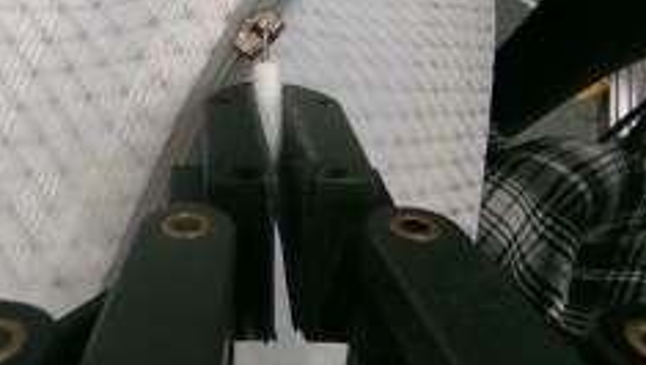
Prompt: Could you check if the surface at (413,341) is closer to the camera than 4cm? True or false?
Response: False.

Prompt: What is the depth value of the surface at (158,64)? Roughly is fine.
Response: About 15cm from the camera.

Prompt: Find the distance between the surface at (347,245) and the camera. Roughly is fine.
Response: That's 9cm.

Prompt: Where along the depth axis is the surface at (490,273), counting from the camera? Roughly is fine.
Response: The depth is 7cm.

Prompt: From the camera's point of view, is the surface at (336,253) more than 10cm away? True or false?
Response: False.

